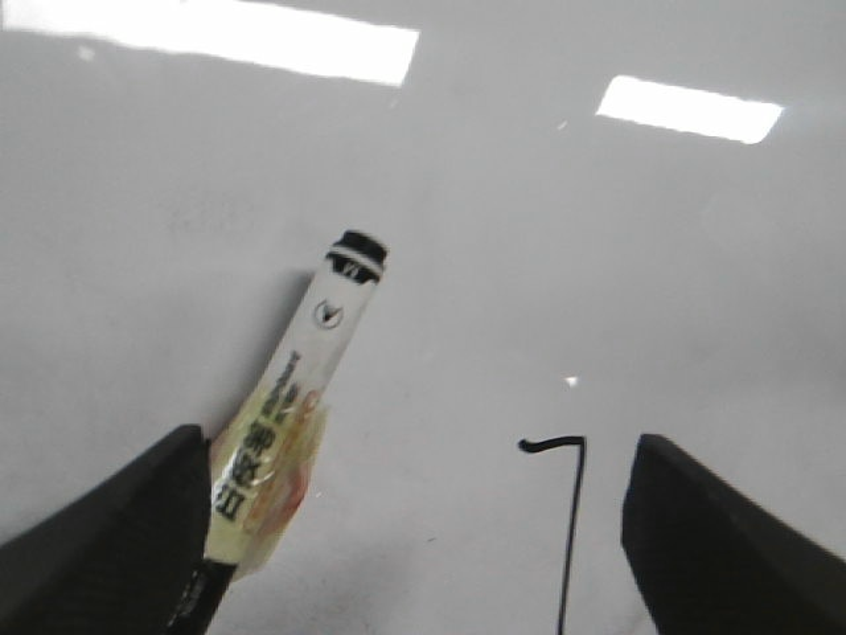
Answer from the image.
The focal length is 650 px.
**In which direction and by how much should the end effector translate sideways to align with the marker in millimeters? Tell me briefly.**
Around 37 mm to the left.

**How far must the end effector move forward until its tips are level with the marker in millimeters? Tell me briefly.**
Estimated 33 mm.

